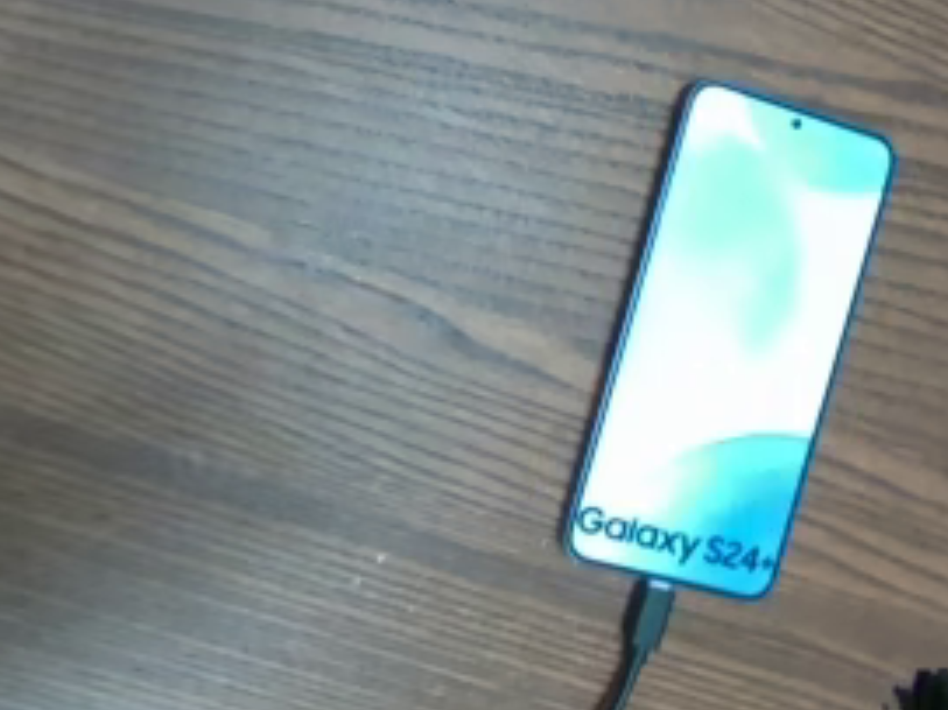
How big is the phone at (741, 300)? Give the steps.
Real span ≈ 15.7 cm
Edges: (662, 580), (796, 109)
Apparent span = √((796 − 662)² + (580 − 109)²) = 490 px
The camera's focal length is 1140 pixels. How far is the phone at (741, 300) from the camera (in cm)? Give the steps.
Distance from the camera = focal length × real span ÷ apparent span = 1140 × 15.7 ÷ 490 = 36.5 cm
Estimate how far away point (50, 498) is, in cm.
33.7
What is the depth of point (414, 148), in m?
0.348
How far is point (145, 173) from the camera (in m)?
0.334
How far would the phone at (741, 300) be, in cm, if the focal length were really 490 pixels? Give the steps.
Distance from the camera = focal length × real span ÷ apparent span = 490 × 15.7 ÷ 490 = 15.7 cm
